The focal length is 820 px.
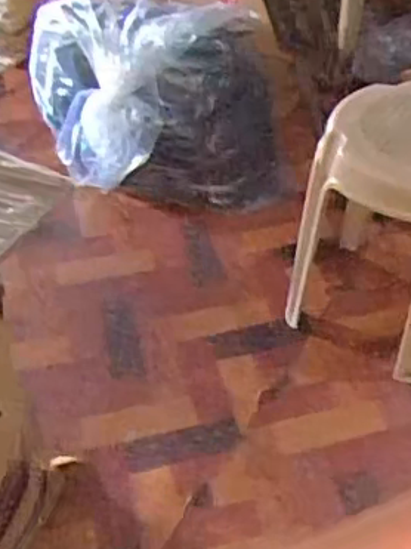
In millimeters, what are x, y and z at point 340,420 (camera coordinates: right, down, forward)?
(248, 268, 1488)

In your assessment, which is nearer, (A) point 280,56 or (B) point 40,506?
(B) point 40,506

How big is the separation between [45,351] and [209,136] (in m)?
0.567

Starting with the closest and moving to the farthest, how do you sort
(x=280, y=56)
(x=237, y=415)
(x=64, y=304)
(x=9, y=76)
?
(x=237, y=415)
(x=64, y=304)
(x=280, y=56)
(x=9, y=76)

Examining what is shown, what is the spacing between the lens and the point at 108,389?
1579 mm

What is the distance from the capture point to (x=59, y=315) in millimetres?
1654

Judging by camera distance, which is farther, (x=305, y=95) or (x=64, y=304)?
(x=305, y=95)

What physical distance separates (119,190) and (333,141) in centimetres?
61.0

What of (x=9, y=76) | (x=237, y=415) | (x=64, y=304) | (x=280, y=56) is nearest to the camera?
(x=237, y=415)

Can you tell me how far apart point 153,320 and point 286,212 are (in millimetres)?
407

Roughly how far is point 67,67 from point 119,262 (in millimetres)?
414

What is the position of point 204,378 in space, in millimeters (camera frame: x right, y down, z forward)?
(-1, 200, 1588)

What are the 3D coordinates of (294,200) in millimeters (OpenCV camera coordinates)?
(204, -167, 1874)

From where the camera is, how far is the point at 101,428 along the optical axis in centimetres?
149.1

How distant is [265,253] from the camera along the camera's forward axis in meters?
1.811

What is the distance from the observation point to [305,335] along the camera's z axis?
5.467ft

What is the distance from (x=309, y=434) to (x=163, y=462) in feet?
0.879

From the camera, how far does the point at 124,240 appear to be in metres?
1.892

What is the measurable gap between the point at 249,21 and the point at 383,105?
19.91 inches

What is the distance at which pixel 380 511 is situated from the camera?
332 millimetres

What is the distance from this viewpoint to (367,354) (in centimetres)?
162.2

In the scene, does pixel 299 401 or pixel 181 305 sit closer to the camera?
pixel 299 401

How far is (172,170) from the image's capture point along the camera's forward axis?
178.7 cm
